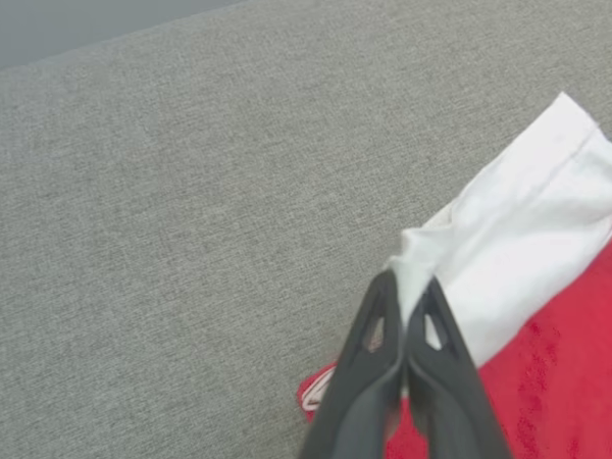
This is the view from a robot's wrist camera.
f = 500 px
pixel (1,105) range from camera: 0.301 metres
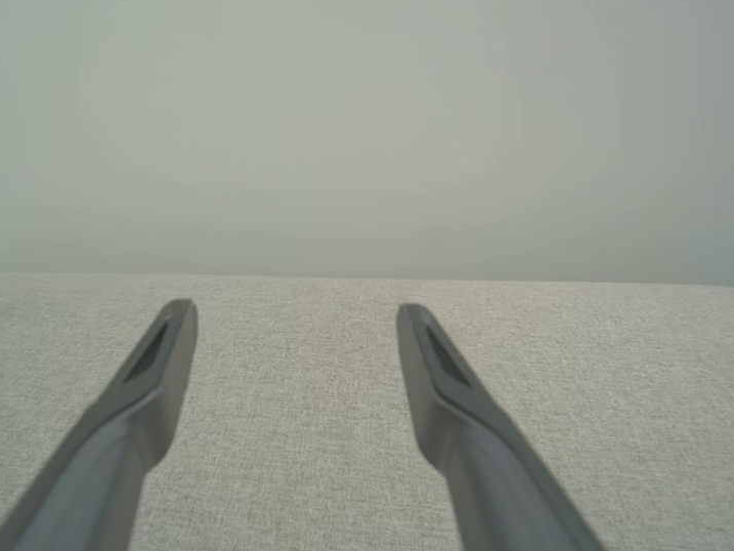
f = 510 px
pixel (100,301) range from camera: 0.398 metres
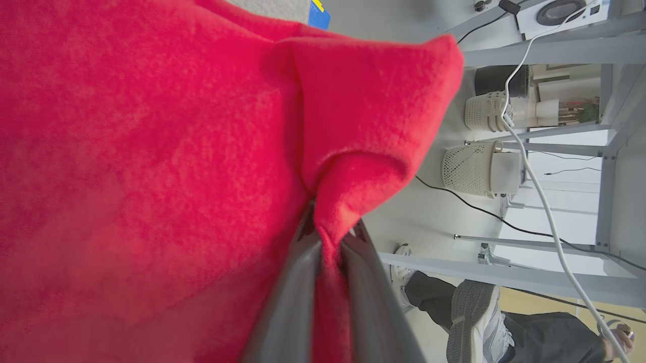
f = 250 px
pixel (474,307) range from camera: 0.710 metres
